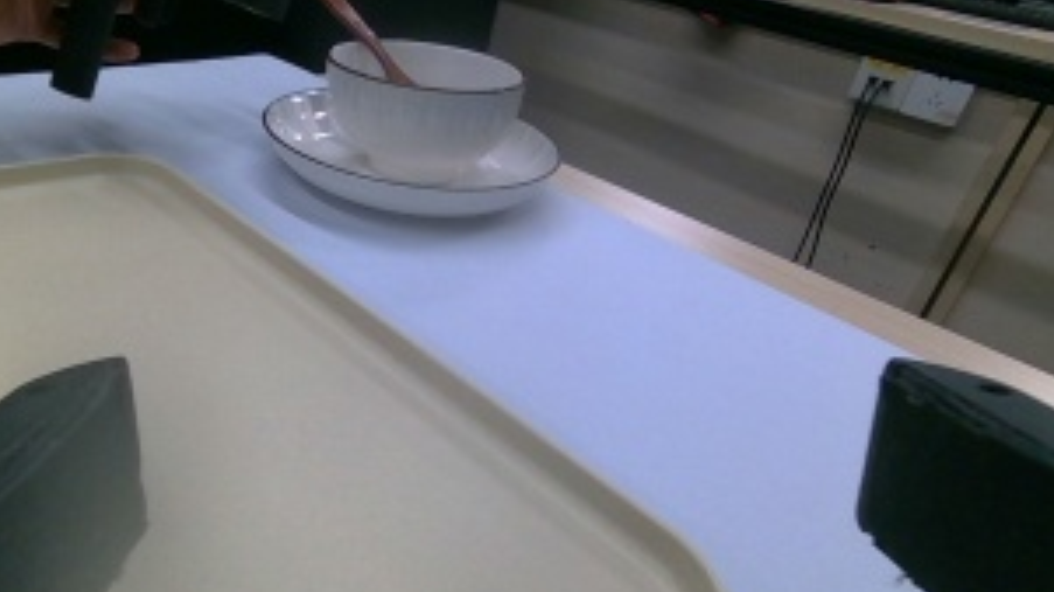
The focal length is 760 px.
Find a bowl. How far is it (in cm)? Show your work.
Location: (425, 131)
Endpoints: (329, 103), (514, 123)
Apparent span = √((514 − 329)² + (123 − 103)²) = 186 px
True span ≈ 10.4 cm
Distance from the camera = focal length × true span ÷ apparent span = 760 × 10.4 ÷ 186 = 42.5 cm
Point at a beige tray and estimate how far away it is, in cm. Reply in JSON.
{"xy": [400, 590], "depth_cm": 21.2}
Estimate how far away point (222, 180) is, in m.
0.438
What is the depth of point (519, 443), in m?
0.261
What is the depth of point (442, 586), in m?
0.214
